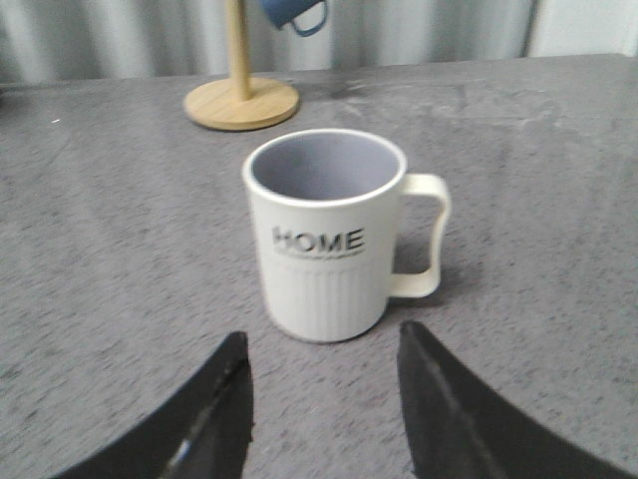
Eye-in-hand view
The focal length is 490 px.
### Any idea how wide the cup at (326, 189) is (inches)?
4.2

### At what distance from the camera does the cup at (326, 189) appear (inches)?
12.3

